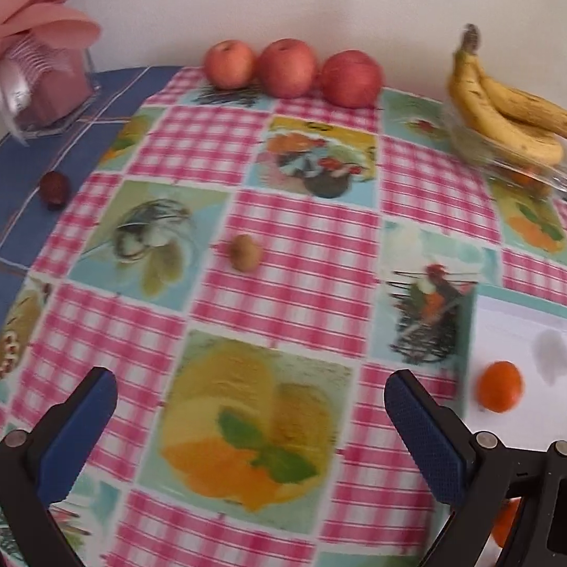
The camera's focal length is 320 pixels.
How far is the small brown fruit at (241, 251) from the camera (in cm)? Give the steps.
Physical size ≈ 2.6 cm
Edges: (230, 241), (257, 266)
Size in the image = √((257 - 230)² + (266 - 241)²) = 37 px
Distance from the camera = focal length · physical size / size in the image = 320 · 2.6 / 37 = 22.5 cm
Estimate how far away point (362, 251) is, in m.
0.24
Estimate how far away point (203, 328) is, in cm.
22.0
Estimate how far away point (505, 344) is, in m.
0.19
